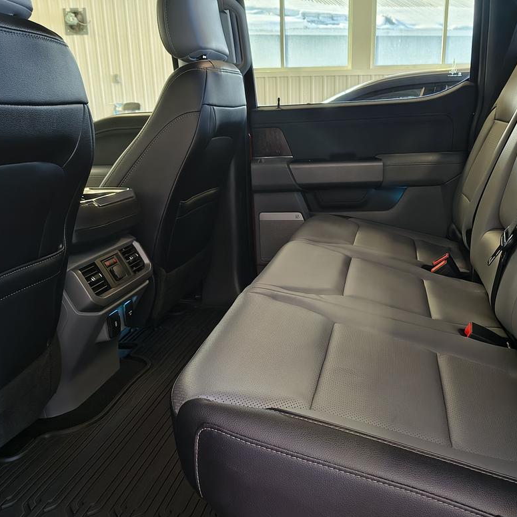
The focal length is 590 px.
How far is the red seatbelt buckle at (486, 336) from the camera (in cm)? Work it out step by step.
Opposite edges: (463, 329), (510, 344)
Real size ≈ 10.2 cm
Size in pixels = √((510 - 463)² + (344 - 329)²) = 49 px
Distance from the camera = focal length · real size / size in pixels = 590 · 10.2 / 49 = 122.8 cm
